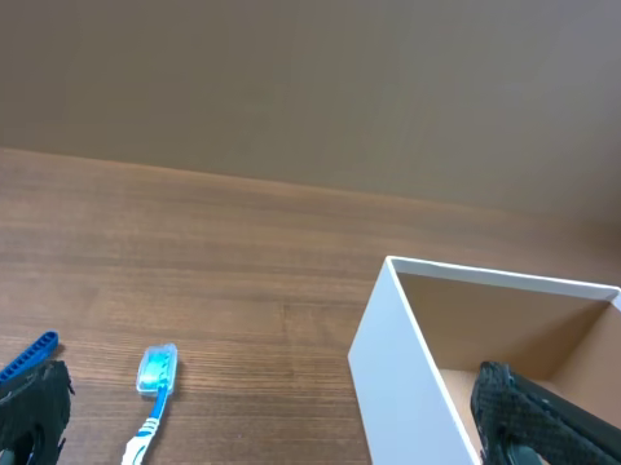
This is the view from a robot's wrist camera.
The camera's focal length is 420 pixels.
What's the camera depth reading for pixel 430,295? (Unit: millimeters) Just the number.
312
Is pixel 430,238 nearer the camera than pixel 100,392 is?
No
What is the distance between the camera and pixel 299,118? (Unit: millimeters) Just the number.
573
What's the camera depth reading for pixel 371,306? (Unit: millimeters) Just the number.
307
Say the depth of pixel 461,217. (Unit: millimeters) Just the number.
648
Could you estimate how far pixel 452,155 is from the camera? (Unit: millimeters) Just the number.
643
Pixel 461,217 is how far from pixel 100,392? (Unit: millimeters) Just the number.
542
